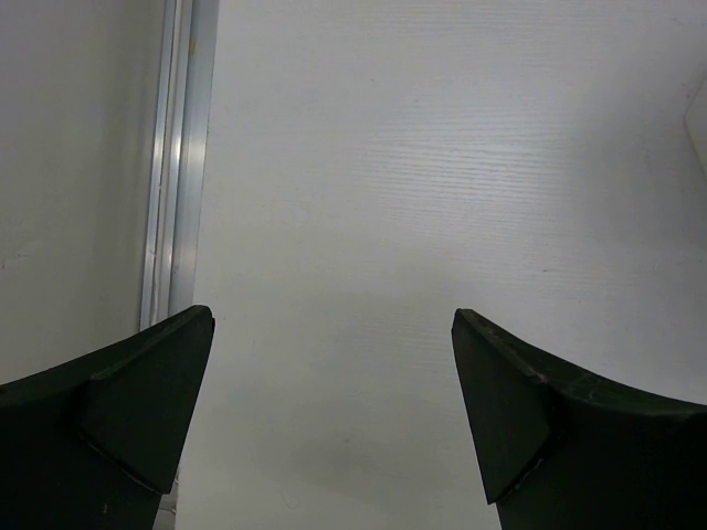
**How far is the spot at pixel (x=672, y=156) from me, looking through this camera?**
The image puts the spot at pixel (x=672, y=156) at a depth of 32.8 centimeters.

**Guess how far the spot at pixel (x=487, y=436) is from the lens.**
The depth of the spot at pixel (x=487, y=436) is 11.2 centimeters.

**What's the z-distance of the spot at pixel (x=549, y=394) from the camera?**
In this image, the depth of the spot at pixel (x=549, y=394) is roughly 7.8 centimeters.

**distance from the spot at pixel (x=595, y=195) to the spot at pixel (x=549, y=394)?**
In the real scene, the spot at pixel (x=595, y=195) and the spot at pixel (x=549, y=394) are separated by 31.5 centimeters, point to point.

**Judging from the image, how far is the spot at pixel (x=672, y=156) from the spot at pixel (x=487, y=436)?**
The estimated distance from the spot at pixel (x=487, y=436) to the spot at pixel (x=672, y=156) is 33.0 centimeters.

